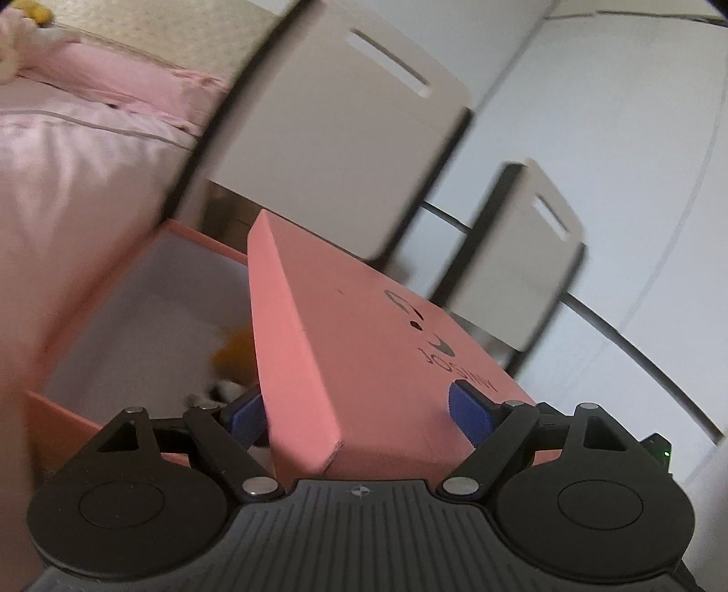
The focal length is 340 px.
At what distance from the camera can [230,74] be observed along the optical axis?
2.882ft

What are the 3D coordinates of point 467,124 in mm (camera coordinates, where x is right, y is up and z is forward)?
(173, 296, 482)

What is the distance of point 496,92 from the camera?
4.132 ft

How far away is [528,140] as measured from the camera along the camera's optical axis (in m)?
1.011

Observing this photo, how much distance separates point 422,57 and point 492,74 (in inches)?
47.20

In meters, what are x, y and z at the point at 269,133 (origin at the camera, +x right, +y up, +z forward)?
(-0.120, 0.227, 0.399)

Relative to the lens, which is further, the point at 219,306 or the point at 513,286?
the point at 513,286

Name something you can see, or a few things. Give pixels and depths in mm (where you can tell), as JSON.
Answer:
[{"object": "open pink box", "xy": [137, 292], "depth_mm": 365}, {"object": "pink lid", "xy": [387, 364]}]

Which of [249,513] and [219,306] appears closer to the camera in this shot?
[249,513]

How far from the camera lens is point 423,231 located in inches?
53.27

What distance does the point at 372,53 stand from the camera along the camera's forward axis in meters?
0.405

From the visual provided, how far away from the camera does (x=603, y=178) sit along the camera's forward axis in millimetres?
722

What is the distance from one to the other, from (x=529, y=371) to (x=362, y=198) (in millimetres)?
577

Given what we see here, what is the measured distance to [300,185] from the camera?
0.443 meters

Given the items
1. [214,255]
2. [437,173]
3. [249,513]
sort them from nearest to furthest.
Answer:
[249,513] < [214,255] < [437,173]

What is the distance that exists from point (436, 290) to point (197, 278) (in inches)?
15.46

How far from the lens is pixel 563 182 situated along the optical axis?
83.6cm

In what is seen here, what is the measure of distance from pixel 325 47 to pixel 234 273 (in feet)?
1.108
